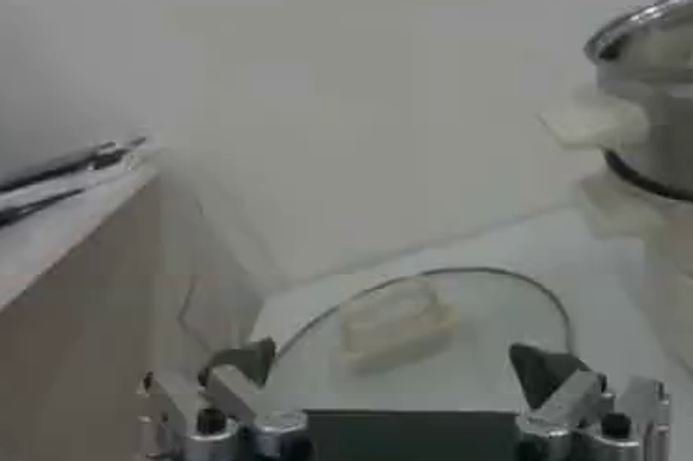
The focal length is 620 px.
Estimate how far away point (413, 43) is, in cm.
65.7
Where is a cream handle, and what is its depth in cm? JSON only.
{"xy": [600, 120], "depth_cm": 33.4}
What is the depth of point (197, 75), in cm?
68.8
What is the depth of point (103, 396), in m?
0.858
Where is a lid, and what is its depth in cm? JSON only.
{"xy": [404, 348], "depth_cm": 53.1}
